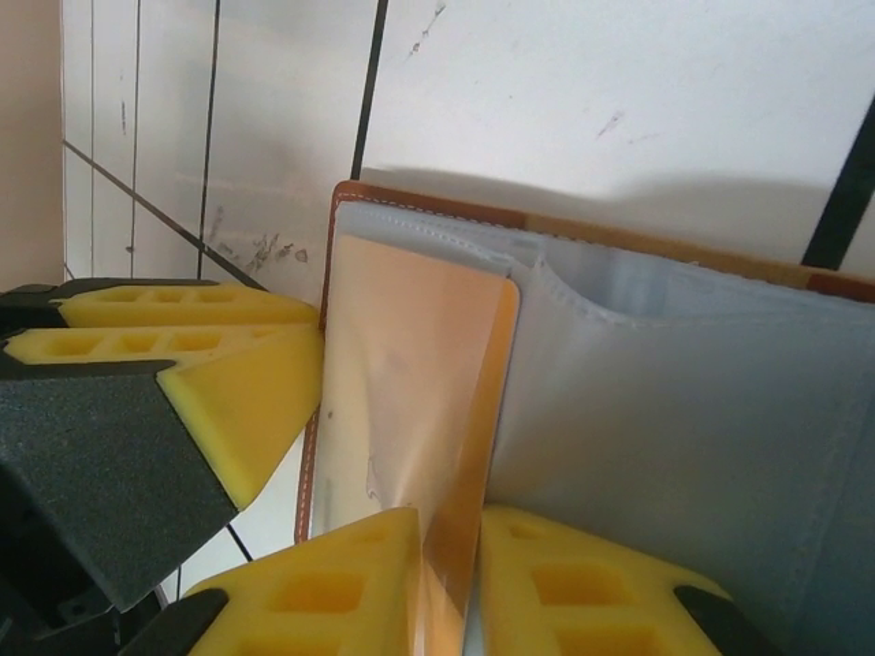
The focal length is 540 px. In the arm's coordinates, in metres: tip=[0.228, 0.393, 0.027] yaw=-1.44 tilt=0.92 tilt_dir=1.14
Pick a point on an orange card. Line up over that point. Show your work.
Orange card: at (410, 383)
Going straight down, the gripper lands at: (449, 533)
Gap right in the image ≈ -0.010 m
Gap up in the image ≈ 0.025 m
Image right, in the arm's axes = (cos(yaw), sin(yaw)) = (cos(-1.44), sin(-1.44)) = (0.130, -0.991)
Image up, in the arm's axes = (-sin(yaw), cos(yaw)) = (0.991, 0.130)
Move = gap right * image right + gap up * image up = -0.010 * (0.130, -0.991) + 0.025 * (0.991, 0.130) = (0.023, 0.013) m
New position = tip + move = (0.228, 0.393) + (0.023, 0.013) = (0.251, 0.406) m
Length of the move = sqrt(0.023^2 + 0.013^2) = 0.026 m
Lined up before moving (within 0.02 m)? 0.026 >= 0.02, so no
